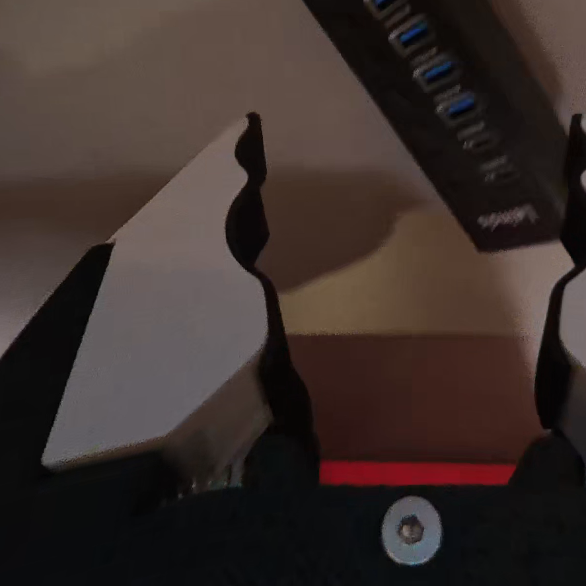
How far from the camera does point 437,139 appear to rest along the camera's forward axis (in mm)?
162

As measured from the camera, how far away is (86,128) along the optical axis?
0.770ft

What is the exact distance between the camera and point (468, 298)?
0.751ft

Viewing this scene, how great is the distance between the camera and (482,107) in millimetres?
145

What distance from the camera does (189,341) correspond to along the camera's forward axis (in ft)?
0.27

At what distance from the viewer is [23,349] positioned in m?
0.09

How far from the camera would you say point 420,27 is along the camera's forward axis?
13.8cm

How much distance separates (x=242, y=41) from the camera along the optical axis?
0.20 metres

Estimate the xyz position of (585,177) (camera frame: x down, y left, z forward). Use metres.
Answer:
(-0.022, -0.057, 0.092)

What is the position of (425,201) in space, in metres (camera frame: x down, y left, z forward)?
(-0.038, -0.054, 0.210)

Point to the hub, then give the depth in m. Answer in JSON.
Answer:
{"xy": [400, 21], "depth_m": 0.141}
